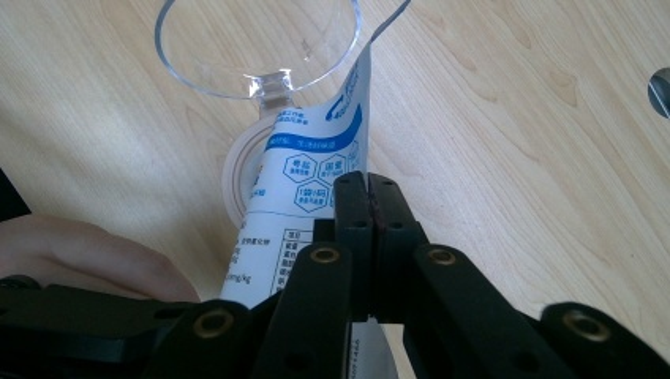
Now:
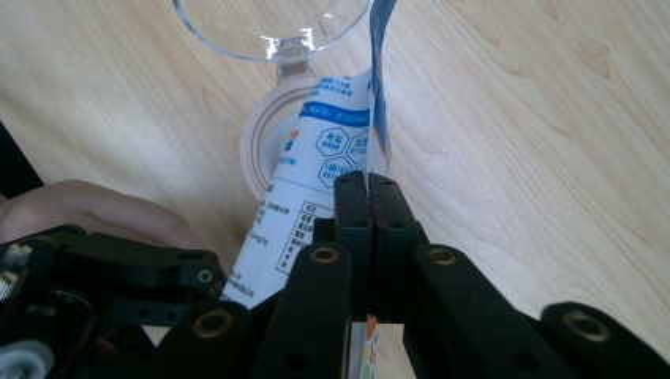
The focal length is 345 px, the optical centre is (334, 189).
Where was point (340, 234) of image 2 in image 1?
on the gripper
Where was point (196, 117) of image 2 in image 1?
[179, 135]
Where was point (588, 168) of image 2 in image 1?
[555, 191]
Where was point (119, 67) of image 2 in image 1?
[101, 82]
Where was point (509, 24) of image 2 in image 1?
[486, 52]
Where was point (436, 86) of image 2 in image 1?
[415, 110]
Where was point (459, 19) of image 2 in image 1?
[438, 46]
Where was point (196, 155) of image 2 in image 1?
[179, 172]
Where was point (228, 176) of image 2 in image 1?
[210, 193]
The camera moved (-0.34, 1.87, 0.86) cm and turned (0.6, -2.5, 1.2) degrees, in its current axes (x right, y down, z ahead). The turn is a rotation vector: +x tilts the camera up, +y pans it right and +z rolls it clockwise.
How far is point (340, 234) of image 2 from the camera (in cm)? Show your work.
Match in image 1: it moves with the camera, so can't triangulate
Depth by eye ≈ 8.1 cm
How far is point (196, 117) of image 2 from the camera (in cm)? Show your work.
Match in image 1: (179, 135)
Lens distortion: small
Without the rotation = (179, 135) rotated by (-0.6, 2.5, -1.2) degrees = (196, 143)
Disparity in y = 143 − 117 = 26 px
Pixels from centre = 143 − 189 = -46 px
Depth = (focal length × move down − pixels from centre × move ahead) ÷ disparity = (345 × 1.87 − (-46) × 0.86) ÷ 26 = (645.15 − (-39.56)) ÷ 26 = 684.71 ÷ 26 = 26.3 cm
